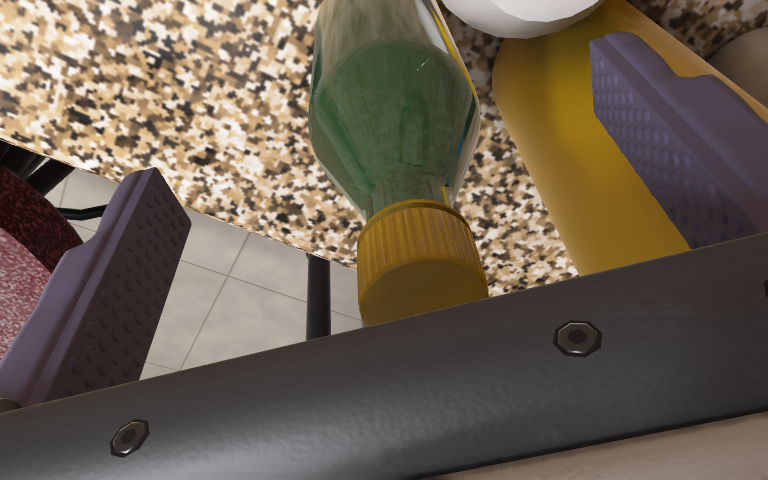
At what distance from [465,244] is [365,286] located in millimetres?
27

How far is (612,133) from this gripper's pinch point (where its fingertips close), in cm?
5.8

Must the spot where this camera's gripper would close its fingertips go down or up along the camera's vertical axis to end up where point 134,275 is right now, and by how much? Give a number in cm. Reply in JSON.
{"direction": "down", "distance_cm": 3.4}

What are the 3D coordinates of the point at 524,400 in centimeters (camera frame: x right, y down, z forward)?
(1.3, 1.5, 5.6)

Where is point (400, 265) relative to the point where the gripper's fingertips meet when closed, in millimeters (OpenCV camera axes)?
(7, 32, -17)

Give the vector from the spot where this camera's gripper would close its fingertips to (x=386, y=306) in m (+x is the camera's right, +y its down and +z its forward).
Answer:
(0.003, 0.042, -0.009)

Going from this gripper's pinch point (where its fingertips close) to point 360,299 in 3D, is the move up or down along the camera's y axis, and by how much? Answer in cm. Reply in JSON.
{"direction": "down", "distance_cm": 4.0}

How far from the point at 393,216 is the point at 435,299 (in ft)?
0.077

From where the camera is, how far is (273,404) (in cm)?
6.4

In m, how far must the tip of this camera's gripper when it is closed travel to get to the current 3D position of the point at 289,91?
0.181

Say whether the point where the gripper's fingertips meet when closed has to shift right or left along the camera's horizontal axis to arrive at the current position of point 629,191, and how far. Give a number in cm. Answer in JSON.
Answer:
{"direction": "right", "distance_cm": 7.8}

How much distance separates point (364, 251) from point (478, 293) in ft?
0.099

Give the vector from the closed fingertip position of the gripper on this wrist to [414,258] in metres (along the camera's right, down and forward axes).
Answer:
(0.010, 0.030, -0.018)

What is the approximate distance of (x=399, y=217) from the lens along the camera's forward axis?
0.477 ft

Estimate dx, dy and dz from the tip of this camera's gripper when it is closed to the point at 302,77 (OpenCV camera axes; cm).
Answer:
(-4.1, -6.1, 16.1)

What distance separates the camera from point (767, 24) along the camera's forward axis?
0.310 meters

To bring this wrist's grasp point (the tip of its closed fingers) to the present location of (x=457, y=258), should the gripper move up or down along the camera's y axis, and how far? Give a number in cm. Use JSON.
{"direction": "down", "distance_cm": 3.0}

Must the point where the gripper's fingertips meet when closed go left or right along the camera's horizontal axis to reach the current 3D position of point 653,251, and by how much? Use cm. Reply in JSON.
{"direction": "right", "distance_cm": 7.7}

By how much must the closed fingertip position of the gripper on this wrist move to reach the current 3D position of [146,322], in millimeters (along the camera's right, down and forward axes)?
(-50, 44, -21)

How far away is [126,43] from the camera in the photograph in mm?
295
